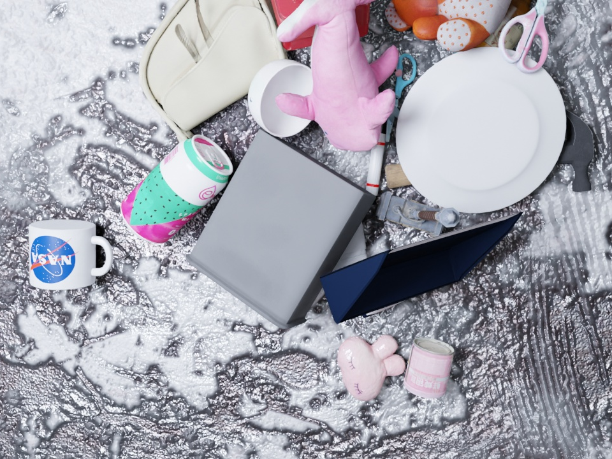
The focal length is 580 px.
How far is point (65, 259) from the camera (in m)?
0.845
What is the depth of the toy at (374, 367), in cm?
93.5
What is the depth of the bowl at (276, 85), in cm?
82.1
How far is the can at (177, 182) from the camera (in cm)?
85.7
